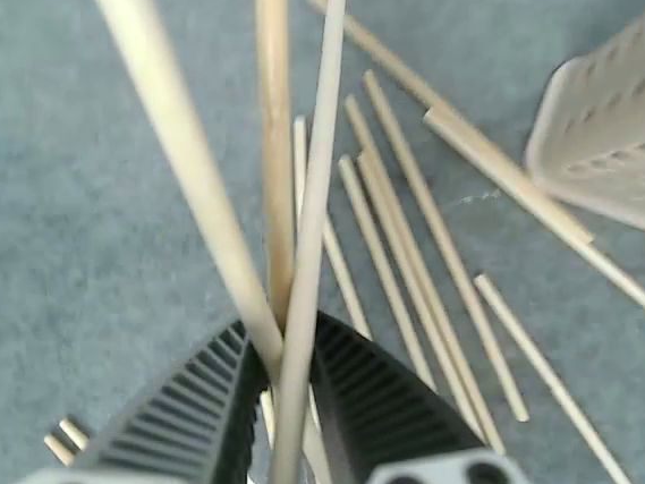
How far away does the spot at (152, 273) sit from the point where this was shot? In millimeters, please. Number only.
256

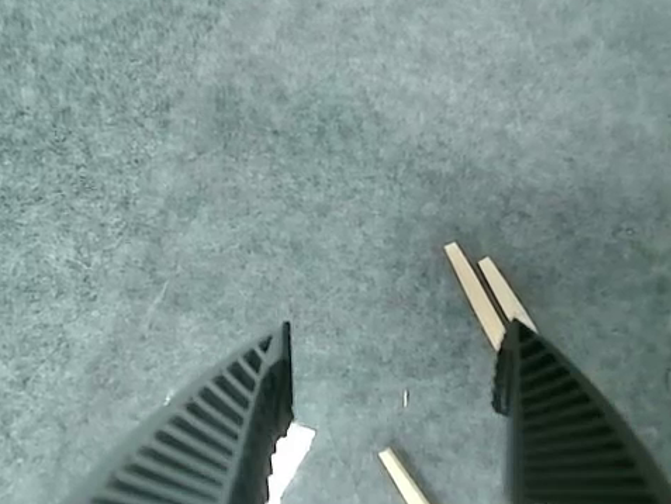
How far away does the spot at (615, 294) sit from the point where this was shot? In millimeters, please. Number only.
191

